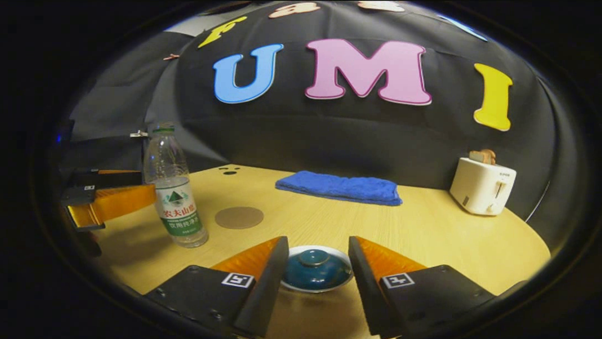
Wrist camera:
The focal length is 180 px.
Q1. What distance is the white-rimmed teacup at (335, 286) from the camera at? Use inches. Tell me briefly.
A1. From where the picture was taken, the white-rimmed teacup at (335, 286) is about 4.9 inches away.

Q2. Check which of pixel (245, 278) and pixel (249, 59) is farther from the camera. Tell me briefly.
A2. Of pixel (245, 278) and pixel (249, 59), the one sitting further away is pixel (249, 59).

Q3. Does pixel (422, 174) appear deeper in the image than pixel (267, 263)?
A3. Yes

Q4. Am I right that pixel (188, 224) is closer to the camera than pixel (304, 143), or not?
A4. Yes

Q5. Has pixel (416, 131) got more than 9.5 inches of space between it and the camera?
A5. Yes

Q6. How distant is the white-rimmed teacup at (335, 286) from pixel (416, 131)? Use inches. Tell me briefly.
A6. The 3D distance between pixel (416, 131) and the white-rimmed teacup at (335, 286) comes to 21.6 inches.

